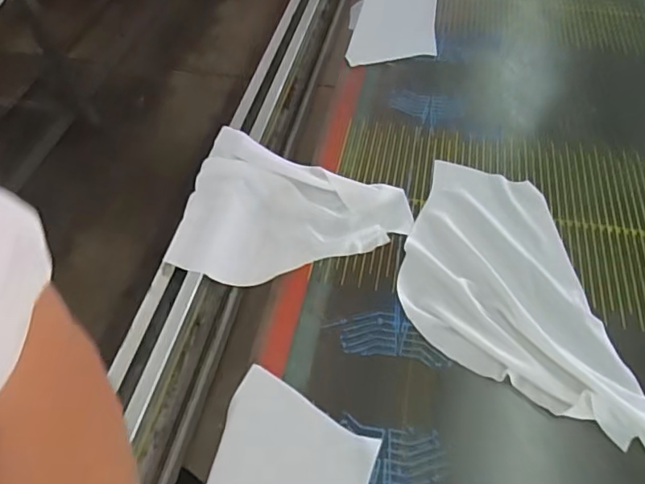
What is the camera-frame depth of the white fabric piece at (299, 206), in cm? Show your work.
Opposite edges: (203, 161), (407, 234)
True size across the view ≈ 26.2 cm
Size in the image = √((407 - 203)² + (234 - 161)²) = 217 px
Focal length ≈ 510 px
Depth = focal length × true size / size in the image = 510 × 26.2 / 217 = 61.6 cm
